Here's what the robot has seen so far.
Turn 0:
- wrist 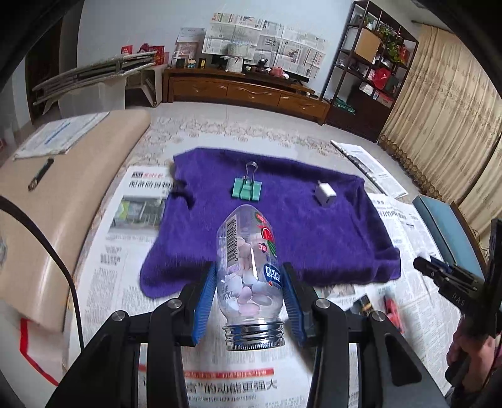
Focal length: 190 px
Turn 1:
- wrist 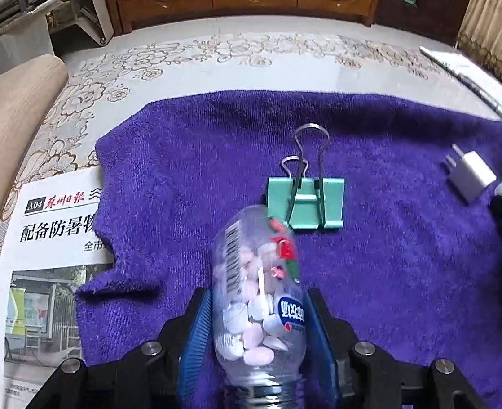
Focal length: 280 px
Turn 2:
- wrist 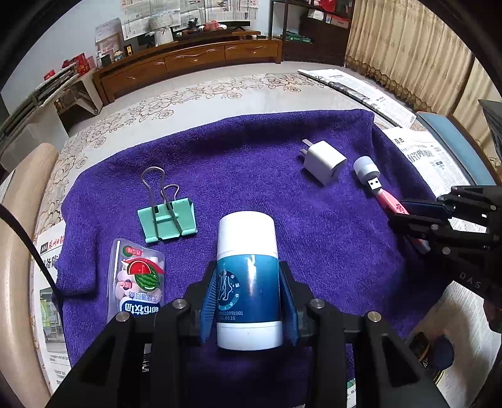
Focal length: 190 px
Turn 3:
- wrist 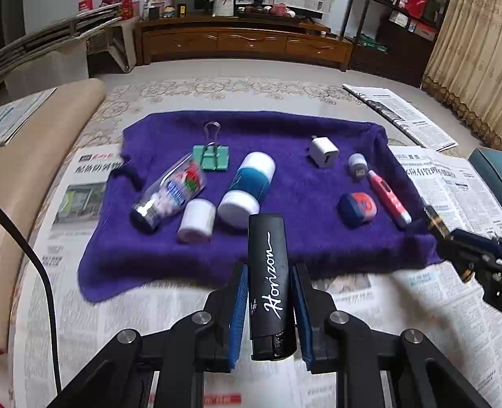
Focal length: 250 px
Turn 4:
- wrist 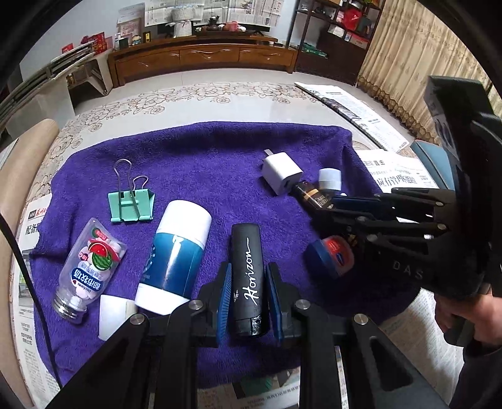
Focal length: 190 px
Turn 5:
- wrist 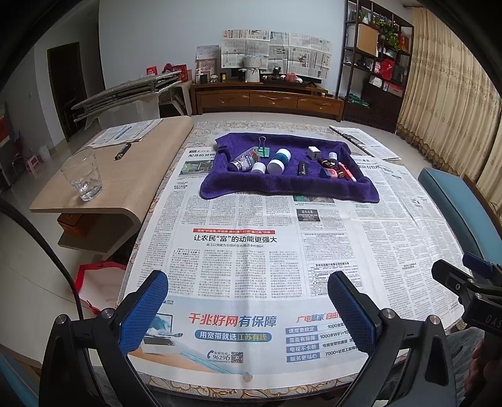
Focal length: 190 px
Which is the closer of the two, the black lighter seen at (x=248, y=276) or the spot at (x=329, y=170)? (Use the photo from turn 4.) the black lighter seen at (x=248, y=276)
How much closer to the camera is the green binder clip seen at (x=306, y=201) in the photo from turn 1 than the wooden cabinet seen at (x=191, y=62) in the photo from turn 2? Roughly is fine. 121 centimeters
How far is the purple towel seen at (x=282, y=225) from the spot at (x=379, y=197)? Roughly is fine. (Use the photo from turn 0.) 31 centimeters
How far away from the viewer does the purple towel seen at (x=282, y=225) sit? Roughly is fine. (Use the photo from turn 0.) 27 centimeters
